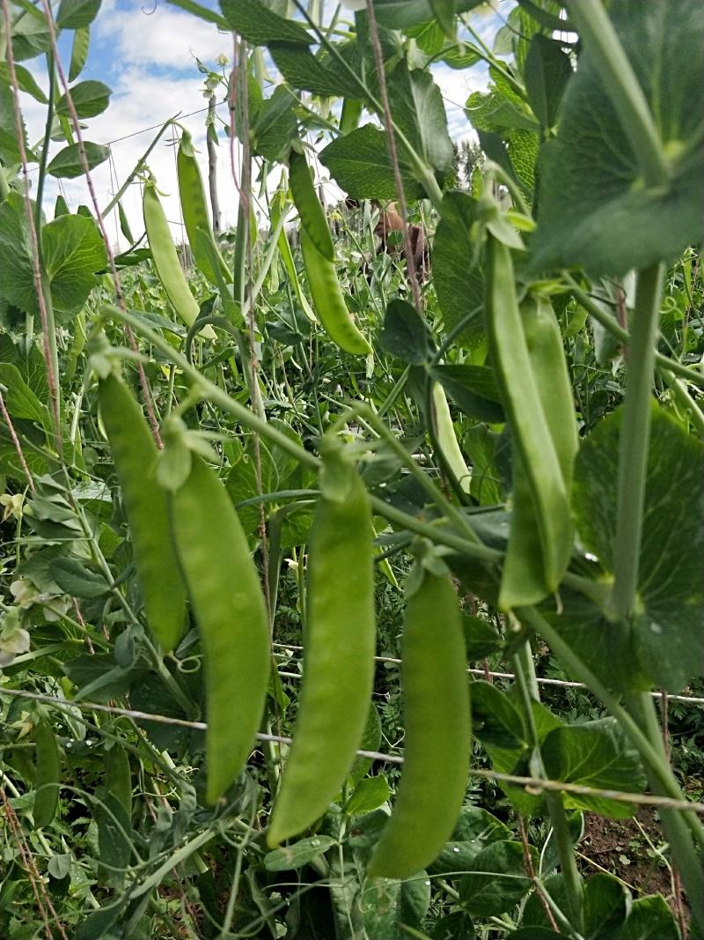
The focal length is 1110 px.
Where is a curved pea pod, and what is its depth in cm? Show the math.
Pixel: (332, 654)
Edges: (306, 828), (354, 470)
Apparent size = sqrt((354 - 306)^2 + (828 - 470)^2) = 361 px
True size: about 8.0 cm
Distance = focal length * true size / apparent size = 1110 * 8.0 / 361 = 24.6 cm
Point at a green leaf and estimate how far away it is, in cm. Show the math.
Pixel: (459, 269)
Edges: (453, 192), (470, 348)
Apparent size = sqrt((470 - 453)^2 + (348 - 192)^2) = 157 px
True size: about 4.5 cm
Distance = focal length * true size / apparent size = 1110 * 4.5 / 157 = 31.8 cm
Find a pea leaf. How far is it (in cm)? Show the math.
Pixel: (367, 166)
Edges: (328, 144), (421, 196)
Apparent size = sqrt((421 - 328)^2 + (196 - 144)^2) = 107 px
True size: about 3.5 cm
Distance = focal length * true size / apparent size = 1110 * 3.5 / 107 = 36.3 cm
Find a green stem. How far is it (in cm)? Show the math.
Pixel: (634, 442)
Edges: (623, 619), (655, 264)
Apparent size = sqrt((655 - 623)^2 + (619 - 264)^2) = 356 px
True size: about 7.7 cm
Distance = focal length * true size / apparent size = 1110 * 7.7 / 356 = 24.0 cm
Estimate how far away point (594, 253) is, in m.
0.22
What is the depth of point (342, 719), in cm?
25.0
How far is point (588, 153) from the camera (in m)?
0.24
